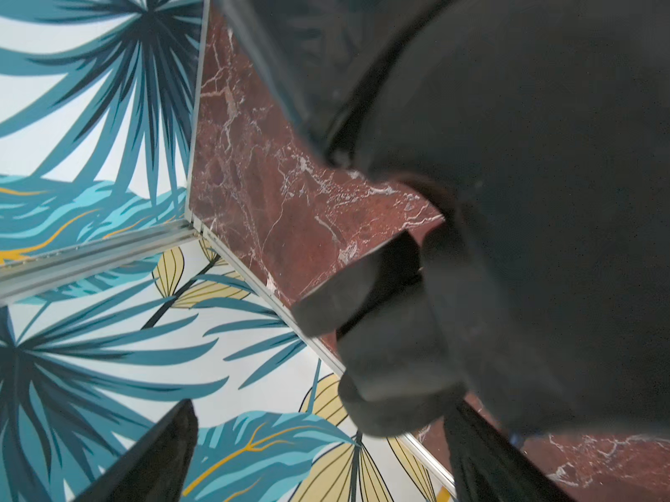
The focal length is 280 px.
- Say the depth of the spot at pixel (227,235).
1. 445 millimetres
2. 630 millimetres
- 1
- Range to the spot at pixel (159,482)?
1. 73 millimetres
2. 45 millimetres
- 1
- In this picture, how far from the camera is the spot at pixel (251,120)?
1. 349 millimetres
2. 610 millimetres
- 1
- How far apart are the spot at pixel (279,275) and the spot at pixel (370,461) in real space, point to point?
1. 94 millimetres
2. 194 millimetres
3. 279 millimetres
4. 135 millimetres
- 3
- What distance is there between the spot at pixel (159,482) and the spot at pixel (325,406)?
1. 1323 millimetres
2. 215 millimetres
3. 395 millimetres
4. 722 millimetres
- 3
